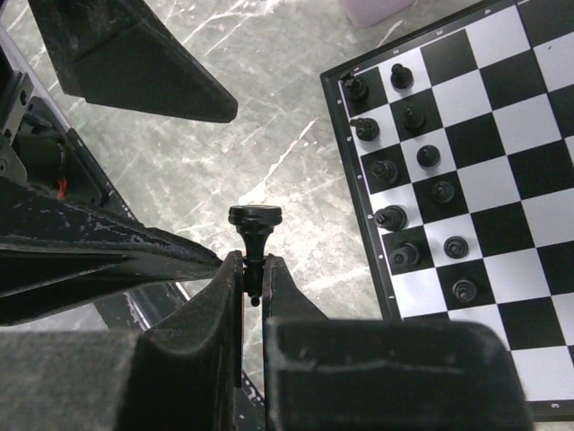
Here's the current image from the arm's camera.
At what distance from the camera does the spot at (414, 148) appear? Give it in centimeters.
28.8 cm
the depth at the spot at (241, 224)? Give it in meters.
0.137 m
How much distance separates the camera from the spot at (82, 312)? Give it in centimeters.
46.7 cm
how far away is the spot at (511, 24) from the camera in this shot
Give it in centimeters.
26.2 cm
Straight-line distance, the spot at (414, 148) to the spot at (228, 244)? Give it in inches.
7.6 in
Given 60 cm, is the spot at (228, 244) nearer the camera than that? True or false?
True
